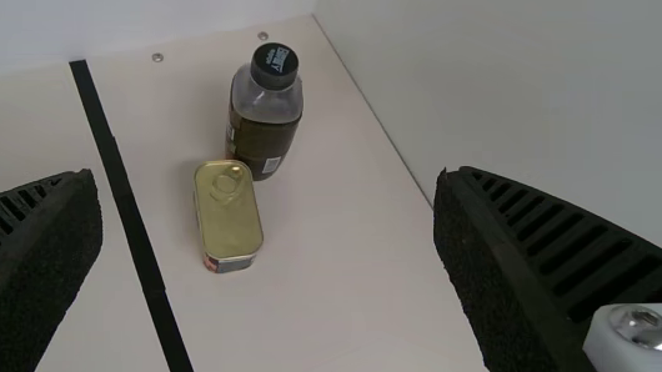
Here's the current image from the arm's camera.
Can you estimate how far the black cap at (275, 64) is from the can at (229, 219)?
a) 2.6 in
b) 4.0 in
c) 5.9 in
d) 8.9 in
c
What's the camera depth reading for the can?
a) 10.9 in
b) 18.0 in
b
Give me the width of the black cap, please.
a) 1.5 in
b) 2.7 in
c) 0.9 in
d) 4.6 in
a
Next: overall length of the can.
a) 17.0 in
b) 10.6 in
c) 6.7 in
d) 4.2 in
d
how wide the can is?
a) 2.2 in
b) 1.4 in
a
